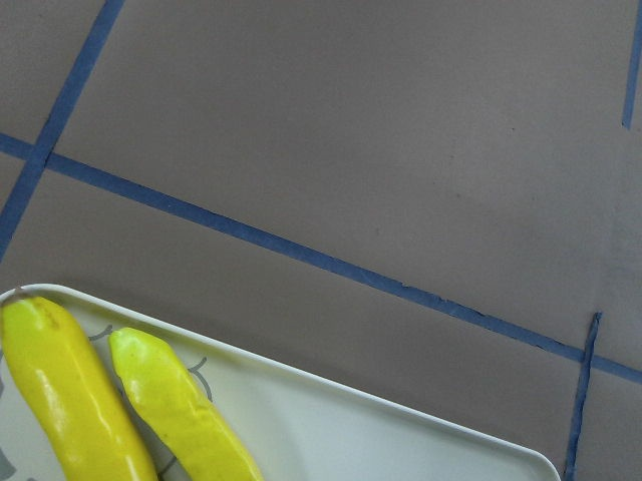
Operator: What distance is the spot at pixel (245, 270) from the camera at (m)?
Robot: 0.288m from the camera.
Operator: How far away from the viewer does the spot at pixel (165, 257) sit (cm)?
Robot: Estimated at 27.5cm.
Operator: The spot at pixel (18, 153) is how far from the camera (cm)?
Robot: It's about 25.8cm away.
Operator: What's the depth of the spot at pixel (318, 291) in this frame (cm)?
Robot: I'd say 30.1cm.
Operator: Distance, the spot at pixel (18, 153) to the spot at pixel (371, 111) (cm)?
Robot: That's roughly 22.0cm.
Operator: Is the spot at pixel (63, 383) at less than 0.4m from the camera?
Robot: yes
